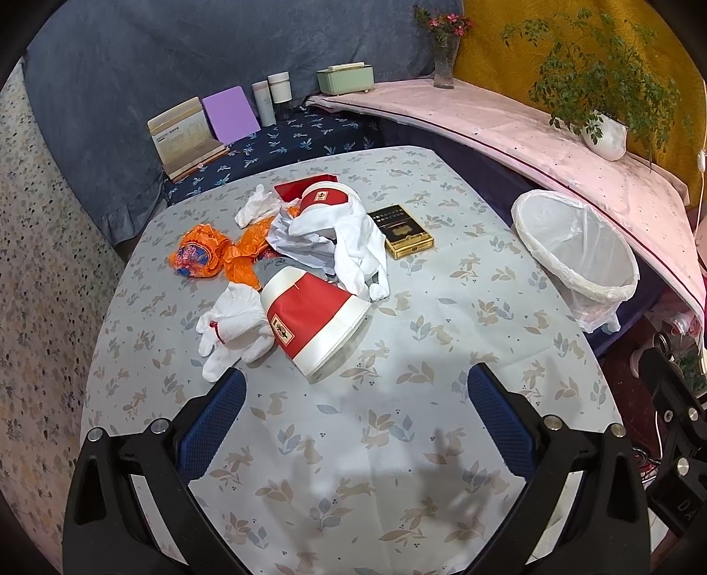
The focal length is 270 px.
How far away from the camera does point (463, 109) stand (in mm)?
662

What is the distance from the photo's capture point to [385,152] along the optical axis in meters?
0.528

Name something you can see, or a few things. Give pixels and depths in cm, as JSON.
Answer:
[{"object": "lined bin", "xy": [575, 248], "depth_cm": 41.0}]

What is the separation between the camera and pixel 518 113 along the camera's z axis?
683mm

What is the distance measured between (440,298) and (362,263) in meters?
0.091

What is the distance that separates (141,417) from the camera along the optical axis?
0.213 meters

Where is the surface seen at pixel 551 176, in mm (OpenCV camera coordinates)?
(387, -216, 396)

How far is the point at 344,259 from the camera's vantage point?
0.891 feet

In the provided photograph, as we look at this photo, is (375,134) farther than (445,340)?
Yes

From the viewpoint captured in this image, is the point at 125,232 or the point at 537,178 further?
the point at 125,232

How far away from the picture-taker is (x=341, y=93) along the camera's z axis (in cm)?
82.2

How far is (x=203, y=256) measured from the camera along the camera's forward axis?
14.19 inches

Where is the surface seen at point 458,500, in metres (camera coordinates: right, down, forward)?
(0.083, 0.171, 0.155)

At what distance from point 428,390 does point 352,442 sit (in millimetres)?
80

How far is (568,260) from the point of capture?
43.2cm

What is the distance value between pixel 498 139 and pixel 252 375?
623 mm

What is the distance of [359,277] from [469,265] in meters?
0.141

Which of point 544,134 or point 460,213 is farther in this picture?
point 544,134
